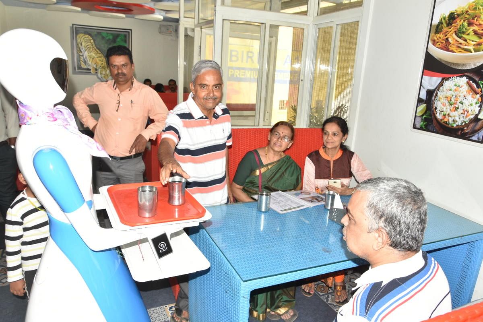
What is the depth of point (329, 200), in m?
2.164
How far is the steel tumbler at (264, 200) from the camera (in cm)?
207.6
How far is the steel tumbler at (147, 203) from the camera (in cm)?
135.7
